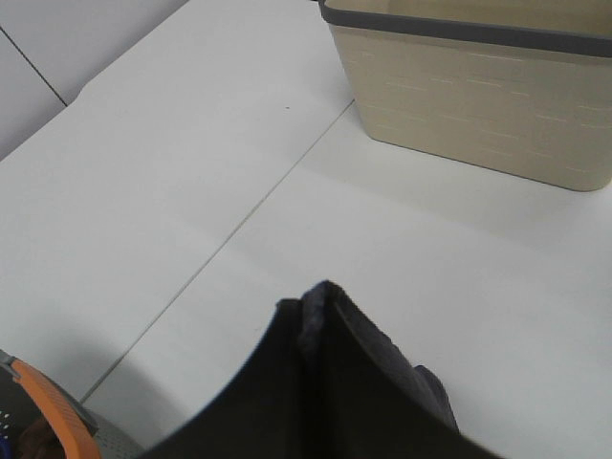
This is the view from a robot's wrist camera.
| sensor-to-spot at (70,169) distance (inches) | 33.7 |
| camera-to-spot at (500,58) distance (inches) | 17.5 |
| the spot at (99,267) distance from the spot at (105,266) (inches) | 0.4 |
